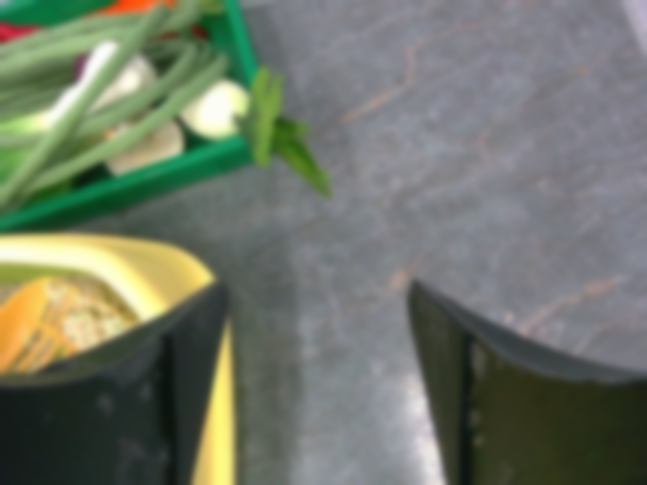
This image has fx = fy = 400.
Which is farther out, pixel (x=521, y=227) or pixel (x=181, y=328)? Pixel (x=521, y=227)
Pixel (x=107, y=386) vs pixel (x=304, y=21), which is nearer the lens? Pixel (x=107, y=386)
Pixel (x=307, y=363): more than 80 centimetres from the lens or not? No
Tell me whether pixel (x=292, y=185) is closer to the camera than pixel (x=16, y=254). No
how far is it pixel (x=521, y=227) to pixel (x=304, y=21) 31.4 centimetres
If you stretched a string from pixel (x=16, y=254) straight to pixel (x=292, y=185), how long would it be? 22.5 centimetres
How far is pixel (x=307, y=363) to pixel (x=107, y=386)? 29.1 centimetres
